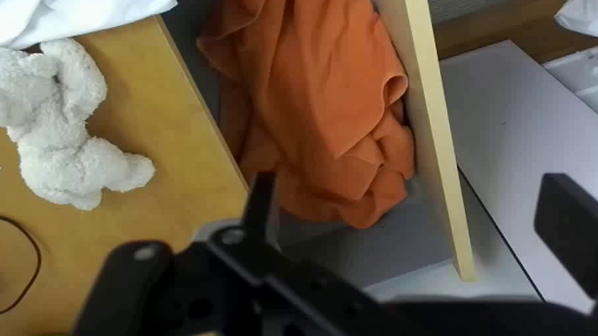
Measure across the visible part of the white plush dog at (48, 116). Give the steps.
True size: about 17.4 cm
Opposite edges: (11, 49), (98, 204)
Size in the image = sqrt((98 - 11)^2 + (204 - 49)^2) = 178 px
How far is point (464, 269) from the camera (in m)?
0.78
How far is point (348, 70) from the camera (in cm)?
71.2
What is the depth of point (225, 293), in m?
0.11
